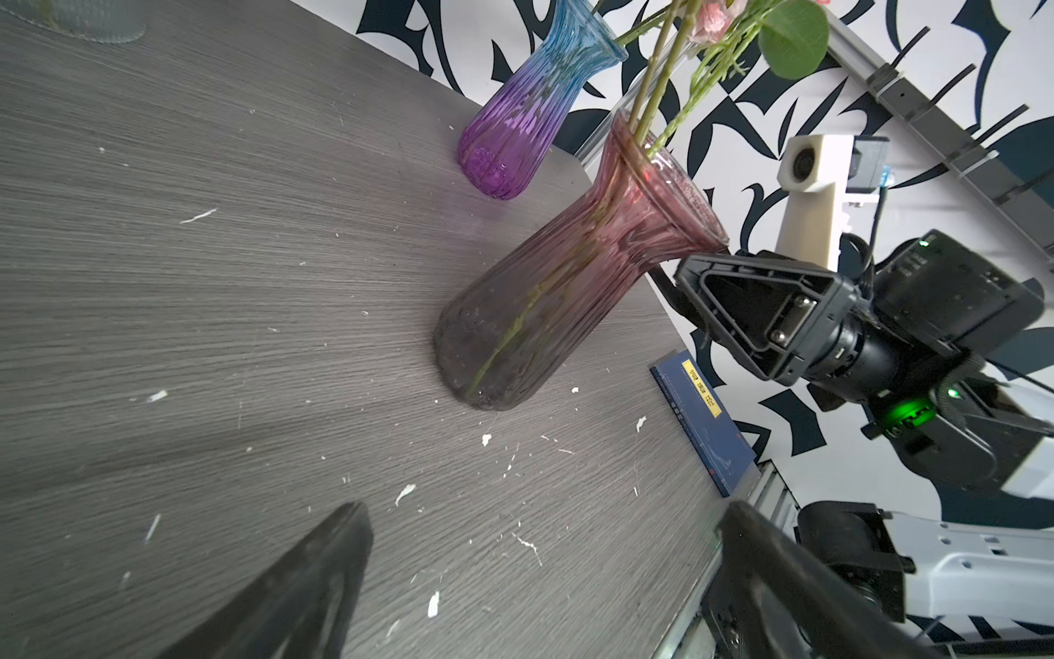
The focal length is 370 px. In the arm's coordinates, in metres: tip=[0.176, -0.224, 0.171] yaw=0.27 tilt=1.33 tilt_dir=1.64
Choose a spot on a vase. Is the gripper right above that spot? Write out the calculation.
Vase: at (506, 138)
Spot straight below the gripper: (325, 623)
Error right in the image ~ 0.016 m
Error up in the image ~ 0.438 m
Image right, in the arm's axes = (cos(yaw), sin(yaw)) = (cos(0.27), sin(0.27)) = (0.964, 0.267)
Image up, in the arm's axes = (-sin(yaw), cos(yaw)) = (-0.267, 0.964)
Move = error right * image right + error up * image up = 0.016 * (0.964, 0.267) + 0.438 * (-0.267, 0.964) = (-0.102, 0.427) m
Goal = tip + move = (0.176, -0.224) + (-0.102, 0.427) = (0.074, 0.203) m
Length of the move = sqrt((-0.102)**2 + 0.427**2) = 0.439 m
Lined up (within 0.02 m)? 0.439 >= 0.02, so no
